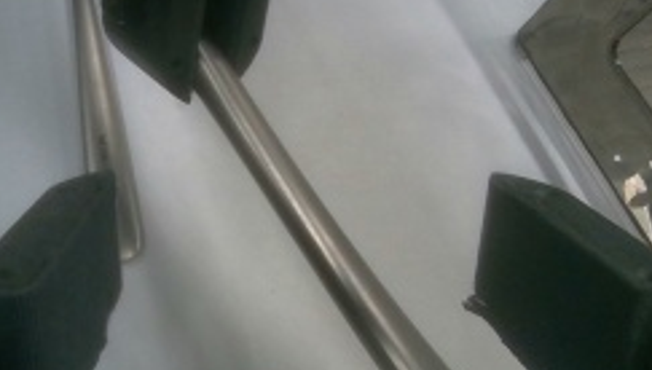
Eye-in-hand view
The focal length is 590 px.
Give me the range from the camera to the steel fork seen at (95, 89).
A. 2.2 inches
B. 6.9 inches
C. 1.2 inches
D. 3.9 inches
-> B
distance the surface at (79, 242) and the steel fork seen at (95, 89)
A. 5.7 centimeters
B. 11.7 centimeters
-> B
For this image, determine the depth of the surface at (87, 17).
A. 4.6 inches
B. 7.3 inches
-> B
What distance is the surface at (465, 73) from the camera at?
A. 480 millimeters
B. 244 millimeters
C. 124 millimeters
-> B
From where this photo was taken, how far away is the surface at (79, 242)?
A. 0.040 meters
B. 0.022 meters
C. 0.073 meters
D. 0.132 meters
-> C
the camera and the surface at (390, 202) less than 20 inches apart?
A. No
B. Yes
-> B
